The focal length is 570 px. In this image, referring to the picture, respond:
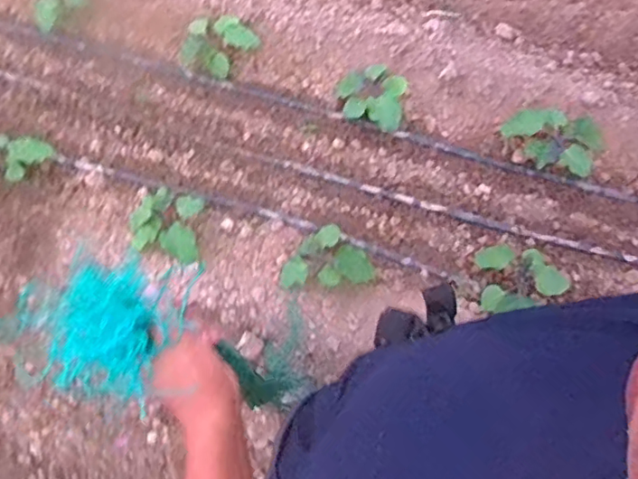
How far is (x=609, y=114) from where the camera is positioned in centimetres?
177.0

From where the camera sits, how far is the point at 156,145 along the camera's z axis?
6.093 feet

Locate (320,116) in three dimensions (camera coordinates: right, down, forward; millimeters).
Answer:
(4, -393, 1832)

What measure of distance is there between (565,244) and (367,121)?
2.315 feet

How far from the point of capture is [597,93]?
1.76 m

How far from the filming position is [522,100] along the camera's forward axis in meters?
1.76

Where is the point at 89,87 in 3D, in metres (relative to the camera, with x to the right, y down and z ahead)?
(-0.765, -0.509, 1.919)

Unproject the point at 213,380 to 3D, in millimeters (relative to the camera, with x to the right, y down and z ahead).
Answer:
(-87, 117, 477)

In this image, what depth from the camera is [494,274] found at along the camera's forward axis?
5.535 ft

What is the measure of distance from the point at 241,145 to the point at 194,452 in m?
1.46

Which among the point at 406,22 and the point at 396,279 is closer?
the point at 396,279

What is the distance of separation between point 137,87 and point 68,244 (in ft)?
1.95

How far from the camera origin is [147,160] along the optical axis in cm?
184.0

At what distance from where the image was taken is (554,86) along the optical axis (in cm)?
175.3

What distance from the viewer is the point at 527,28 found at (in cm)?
187.2

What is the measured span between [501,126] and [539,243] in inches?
15.11

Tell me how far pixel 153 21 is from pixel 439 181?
1.07m

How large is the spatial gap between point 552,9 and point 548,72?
0.27 m

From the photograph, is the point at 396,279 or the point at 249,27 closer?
the point at 396,279

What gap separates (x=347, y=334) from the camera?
61.76 inches
